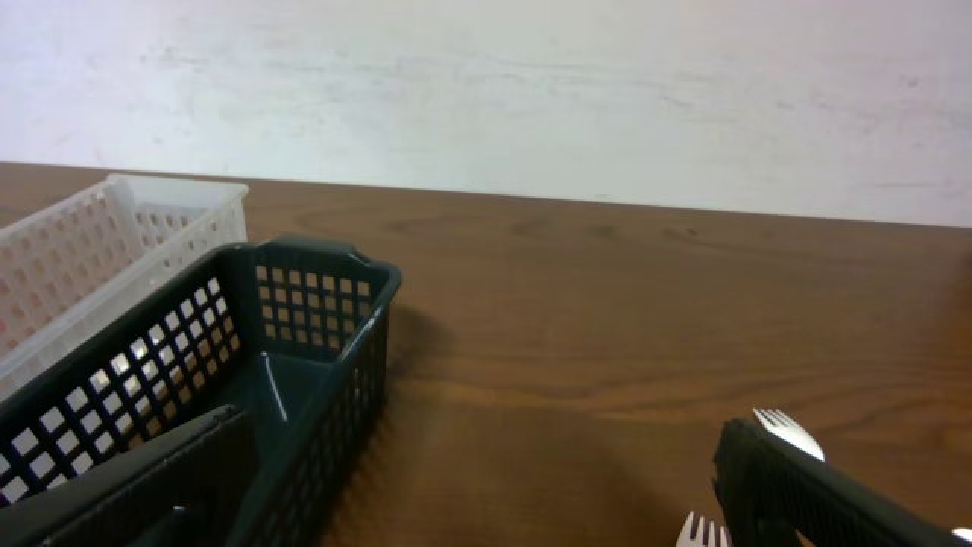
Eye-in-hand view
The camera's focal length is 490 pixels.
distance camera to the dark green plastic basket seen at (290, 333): 14 inches
